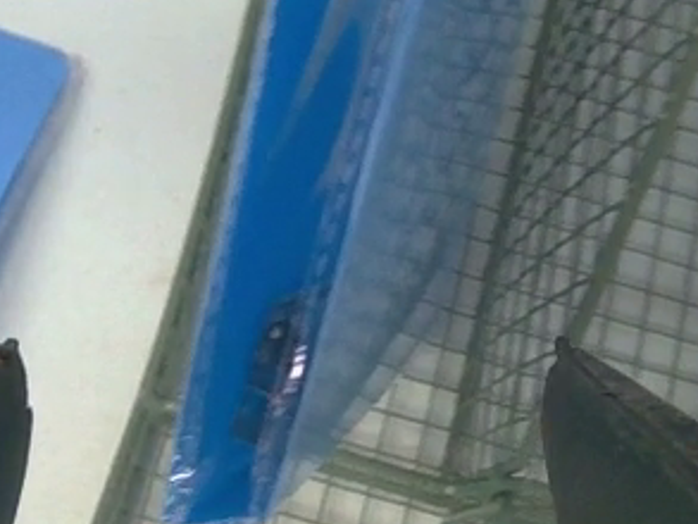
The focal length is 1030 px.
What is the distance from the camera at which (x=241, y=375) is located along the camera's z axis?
171 millimetres

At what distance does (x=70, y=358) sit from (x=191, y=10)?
0.427ft

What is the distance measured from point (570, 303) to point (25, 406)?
0.231m

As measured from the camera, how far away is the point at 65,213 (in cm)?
33.0

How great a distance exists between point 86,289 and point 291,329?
16.6cm

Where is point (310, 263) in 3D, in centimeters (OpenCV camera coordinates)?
(-0.7, 0.0, 17.6)

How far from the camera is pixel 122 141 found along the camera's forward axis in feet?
1.117

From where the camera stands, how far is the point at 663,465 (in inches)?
4.02

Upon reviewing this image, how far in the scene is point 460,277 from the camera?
33.8 cm

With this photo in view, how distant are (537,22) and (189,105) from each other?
12.9 cm

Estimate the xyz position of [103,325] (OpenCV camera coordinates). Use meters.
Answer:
(-0.078, 0.020, 0.321)

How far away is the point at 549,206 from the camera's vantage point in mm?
352

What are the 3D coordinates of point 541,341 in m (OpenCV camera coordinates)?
(0.062, 0.026, 0.337)

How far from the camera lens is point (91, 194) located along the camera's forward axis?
0.333 m

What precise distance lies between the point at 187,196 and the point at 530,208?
0.115 metres

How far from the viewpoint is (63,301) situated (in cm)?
32.2

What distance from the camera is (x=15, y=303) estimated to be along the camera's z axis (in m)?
0.319
